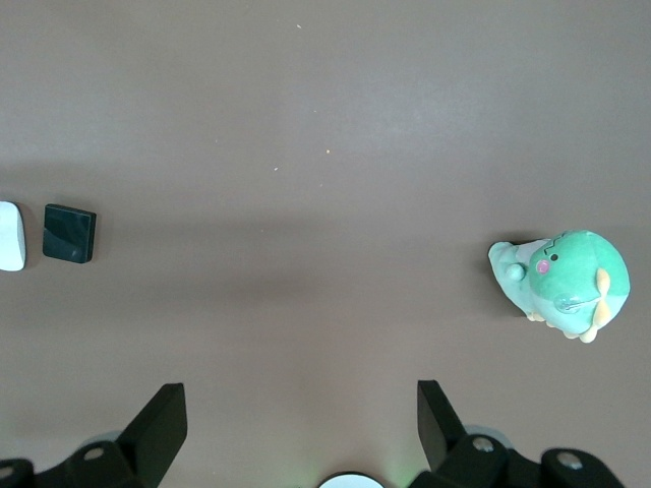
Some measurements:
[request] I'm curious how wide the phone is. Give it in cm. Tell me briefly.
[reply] 7.9 cm or so.
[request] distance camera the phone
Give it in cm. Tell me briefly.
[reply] 61.3 cm from the camera.
